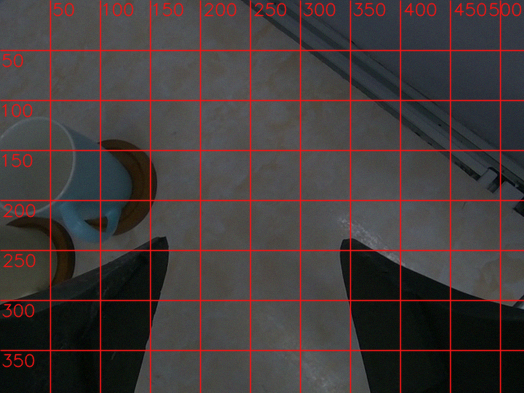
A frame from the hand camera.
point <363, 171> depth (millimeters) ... 321
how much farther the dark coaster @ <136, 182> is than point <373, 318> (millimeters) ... 243
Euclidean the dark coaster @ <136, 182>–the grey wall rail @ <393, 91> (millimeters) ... 292
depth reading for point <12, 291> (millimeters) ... 302
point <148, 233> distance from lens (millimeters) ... 347
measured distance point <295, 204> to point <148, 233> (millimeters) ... 161
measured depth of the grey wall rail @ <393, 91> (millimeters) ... 334
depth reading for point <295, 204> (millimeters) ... 326
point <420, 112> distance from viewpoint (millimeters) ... 326
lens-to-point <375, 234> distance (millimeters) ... 308
